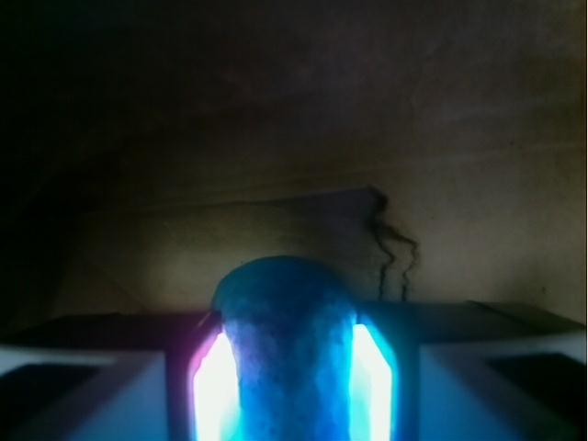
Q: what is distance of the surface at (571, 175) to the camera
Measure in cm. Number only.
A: 7.5
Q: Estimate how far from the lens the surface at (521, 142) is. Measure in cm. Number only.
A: 7.6
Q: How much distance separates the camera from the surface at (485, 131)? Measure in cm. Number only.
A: 7.7
